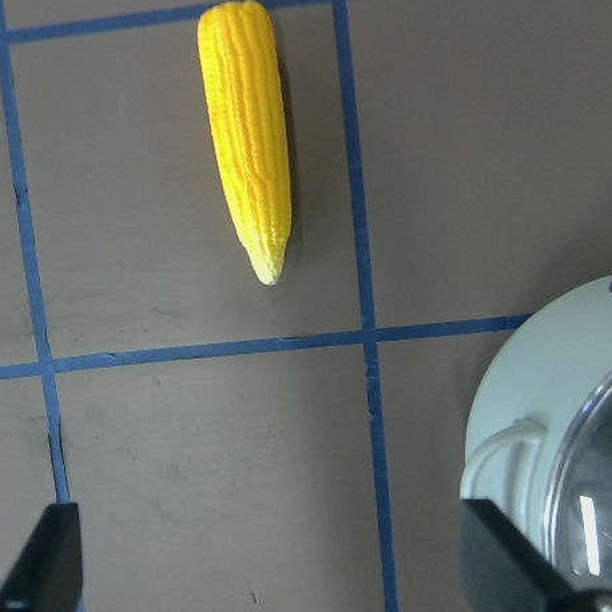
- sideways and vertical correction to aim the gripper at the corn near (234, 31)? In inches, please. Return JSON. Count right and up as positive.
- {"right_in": 0.0, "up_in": 7.9}
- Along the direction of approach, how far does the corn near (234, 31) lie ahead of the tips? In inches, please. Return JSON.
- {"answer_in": 10.2}
